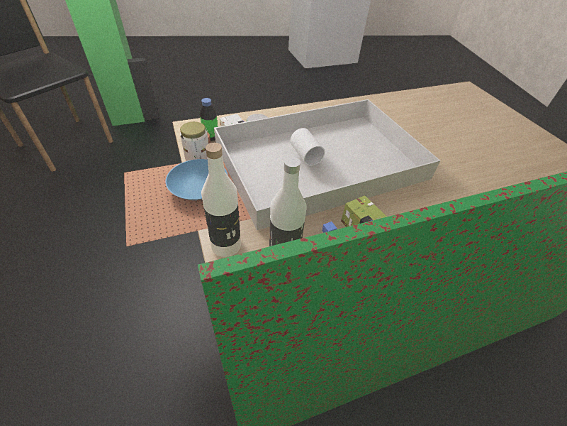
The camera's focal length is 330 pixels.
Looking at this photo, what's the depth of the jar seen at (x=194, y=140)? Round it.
98cm
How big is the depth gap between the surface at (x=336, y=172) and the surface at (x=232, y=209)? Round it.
35cm
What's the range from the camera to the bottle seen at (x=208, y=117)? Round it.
108cm
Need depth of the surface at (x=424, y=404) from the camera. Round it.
118cm
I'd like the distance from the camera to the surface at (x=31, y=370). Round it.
119cm
